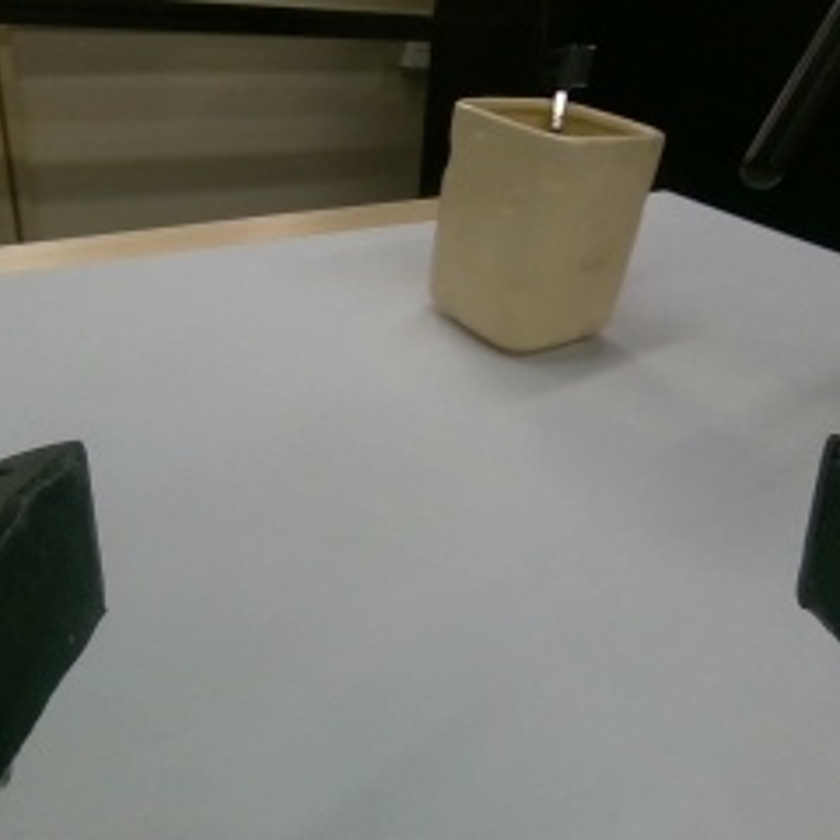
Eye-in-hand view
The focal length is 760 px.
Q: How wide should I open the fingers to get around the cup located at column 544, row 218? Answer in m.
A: 0.097 m
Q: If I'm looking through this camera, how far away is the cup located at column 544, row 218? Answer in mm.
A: 341 mm
